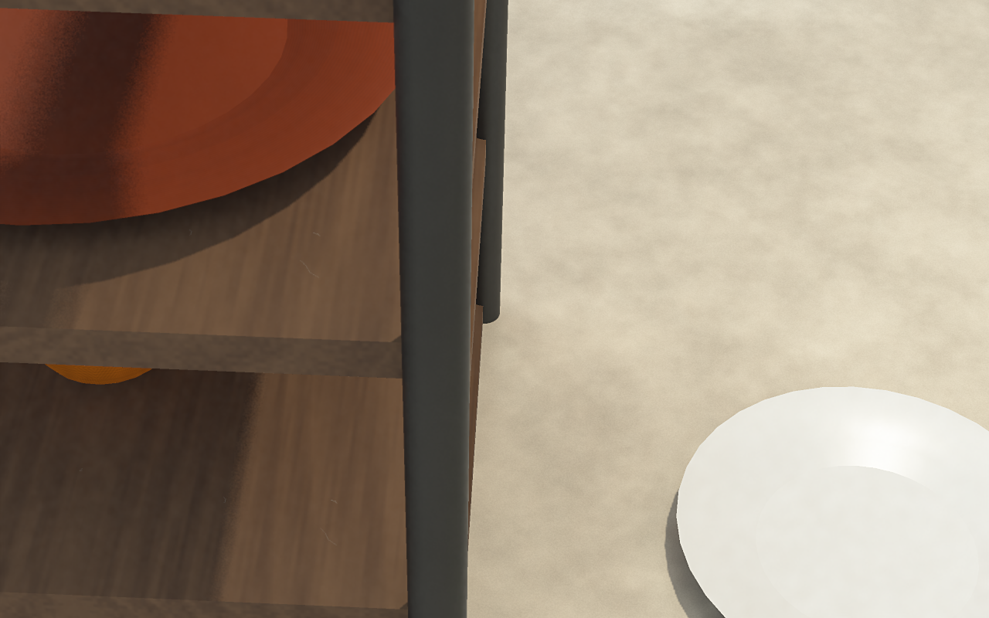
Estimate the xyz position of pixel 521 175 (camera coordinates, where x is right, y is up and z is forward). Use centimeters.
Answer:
(2.0, 9.6, 130.3)

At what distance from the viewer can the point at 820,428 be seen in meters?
1.11

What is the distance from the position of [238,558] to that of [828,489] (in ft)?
1.65

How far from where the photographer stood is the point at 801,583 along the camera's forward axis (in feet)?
3.39

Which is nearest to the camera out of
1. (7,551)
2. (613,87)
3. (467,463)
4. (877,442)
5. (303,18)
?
(303,18)

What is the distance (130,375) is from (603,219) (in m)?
0.59

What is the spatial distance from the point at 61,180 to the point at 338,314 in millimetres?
109

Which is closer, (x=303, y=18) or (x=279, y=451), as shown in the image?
(x=303, y=18)

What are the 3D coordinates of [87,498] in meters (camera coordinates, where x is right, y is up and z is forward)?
(-0.156, -0.073, 0.698)

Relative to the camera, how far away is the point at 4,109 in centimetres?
64.7

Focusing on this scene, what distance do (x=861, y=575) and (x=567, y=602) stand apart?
16.9 cm

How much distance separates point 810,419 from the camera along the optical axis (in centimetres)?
111.0

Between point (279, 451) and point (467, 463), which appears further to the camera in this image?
point (279, 451)

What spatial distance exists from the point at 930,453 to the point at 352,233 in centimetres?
59.2

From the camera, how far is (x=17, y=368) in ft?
2.46

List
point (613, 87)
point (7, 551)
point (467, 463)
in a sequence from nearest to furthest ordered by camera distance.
point (467, 463)
point (7, 551)
point (613, 87)

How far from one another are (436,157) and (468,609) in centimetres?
55.7

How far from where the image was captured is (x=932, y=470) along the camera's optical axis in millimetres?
1092

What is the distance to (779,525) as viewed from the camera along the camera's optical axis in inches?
41.88

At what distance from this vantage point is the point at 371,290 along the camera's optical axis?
1.926 feet

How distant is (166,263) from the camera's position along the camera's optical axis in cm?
59.4

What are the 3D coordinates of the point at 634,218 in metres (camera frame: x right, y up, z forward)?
(0.098, 0.063, 1.271)
